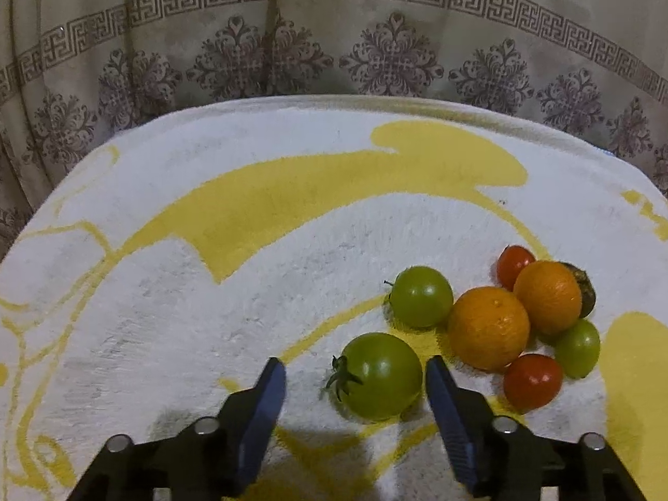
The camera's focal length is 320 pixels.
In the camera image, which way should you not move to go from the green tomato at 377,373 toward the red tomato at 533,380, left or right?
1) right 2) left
2)
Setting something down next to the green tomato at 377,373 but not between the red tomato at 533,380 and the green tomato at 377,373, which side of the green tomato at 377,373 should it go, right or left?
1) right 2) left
2)
